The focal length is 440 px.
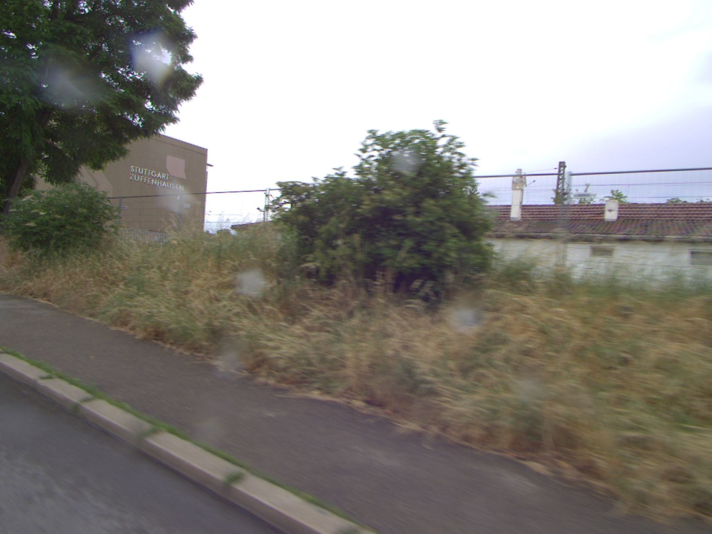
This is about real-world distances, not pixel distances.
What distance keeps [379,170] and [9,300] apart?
294 inches

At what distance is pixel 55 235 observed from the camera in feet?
31.9

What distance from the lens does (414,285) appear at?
6.76 m

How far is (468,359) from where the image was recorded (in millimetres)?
4979

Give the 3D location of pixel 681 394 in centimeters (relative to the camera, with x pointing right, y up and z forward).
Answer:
(278, -105, 355)

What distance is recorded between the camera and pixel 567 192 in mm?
7212

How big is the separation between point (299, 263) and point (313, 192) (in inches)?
48.0

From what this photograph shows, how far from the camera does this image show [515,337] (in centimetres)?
514

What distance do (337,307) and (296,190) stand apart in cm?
222

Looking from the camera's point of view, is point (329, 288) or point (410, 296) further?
point (329, 288)

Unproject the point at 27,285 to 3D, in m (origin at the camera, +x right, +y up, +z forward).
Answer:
(-6.75, -0.37, 9.54)

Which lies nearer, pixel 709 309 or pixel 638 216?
pixel 709 309

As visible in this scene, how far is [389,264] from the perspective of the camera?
606 centimetres

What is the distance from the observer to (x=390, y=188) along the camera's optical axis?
645 cm

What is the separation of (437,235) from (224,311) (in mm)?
3449

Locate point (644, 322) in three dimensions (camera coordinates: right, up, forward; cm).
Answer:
(329, -61, 477)

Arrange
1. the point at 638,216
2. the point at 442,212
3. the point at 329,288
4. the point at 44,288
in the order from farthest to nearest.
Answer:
the point at 638,216, the point at 44,288, the point at 329,288, the point at 442,212

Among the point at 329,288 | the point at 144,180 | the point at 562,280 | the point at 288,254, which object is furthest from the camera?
the point at 144,180

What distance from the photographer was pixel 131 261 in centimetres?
877

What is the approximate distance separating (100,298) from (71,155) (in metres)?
13.7

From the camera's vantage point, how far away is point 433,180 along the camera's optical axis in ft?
22.1

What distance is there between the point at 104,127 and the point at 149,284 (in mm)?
16719

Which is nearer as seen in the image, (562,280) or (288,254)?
(562,280)
